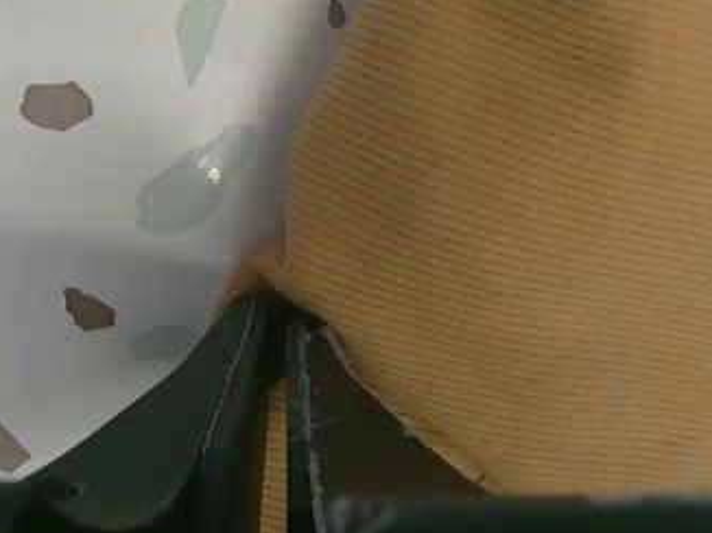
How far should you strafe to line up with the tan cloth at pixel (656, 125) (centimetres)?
right: 5.8
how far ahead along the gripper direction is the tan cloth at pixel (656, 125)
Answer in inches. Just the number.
0.4
